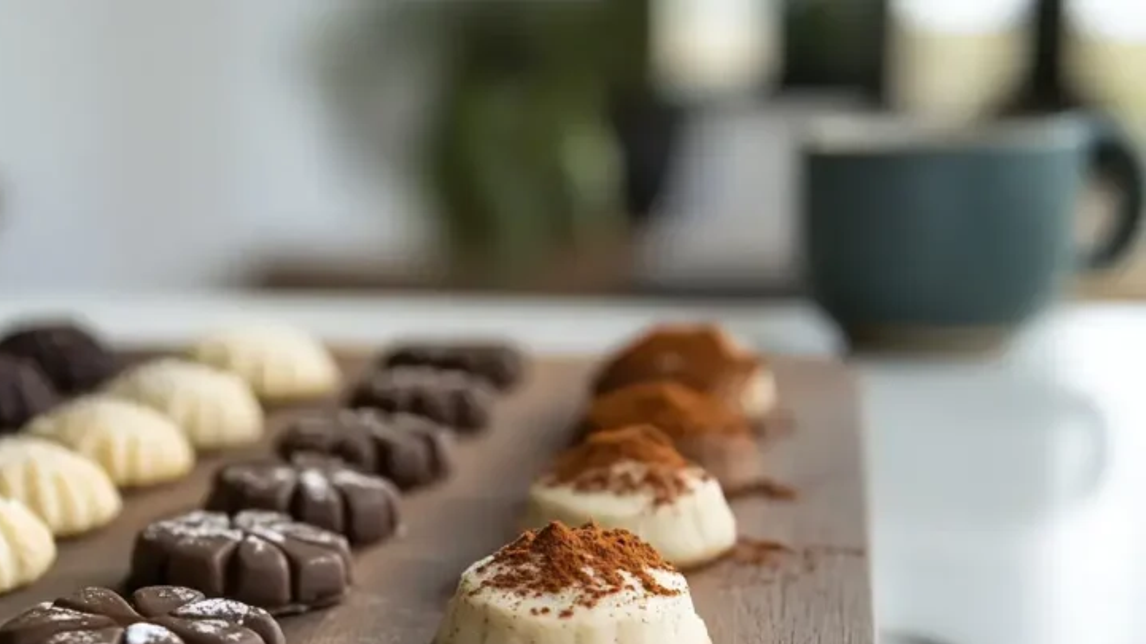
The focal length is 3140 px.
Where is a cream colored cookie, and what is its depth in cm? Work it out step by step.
Position in the image: (573, 616)
Edges: (445, 616), (698, 616)
Span in the image = 698 - 445 = 253 px
Actual span ≈ 3.8 cm
Distance = focal length × actual span / span in the image = 3140 × 3.8 / 253 = 47.2 cm
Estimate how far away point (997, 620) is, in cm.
55.4
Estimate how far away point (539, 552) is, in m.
0.491
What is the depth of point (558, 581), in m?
0.481
